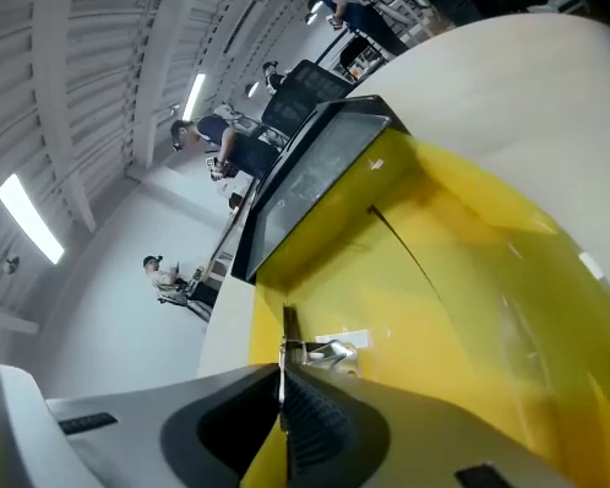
Query: At what distance from the camera does the surface at [321, 271] appear? A rough figure will do.
Result: about 0.19 m
Query: How far apart, point to point, are the surface at [441, 372] and the surface at [148, 220]? A rough figure will do.
Result: about 3.48 m
Query: Depth reading at the surface at [246, 345]? A rough figure will do.
Result: about 0.26 m
Query: Give me the direct distance from the surface at [379, 255] to the surface at [328, 238]. A rough figure will do.
Result: about 0.06 m
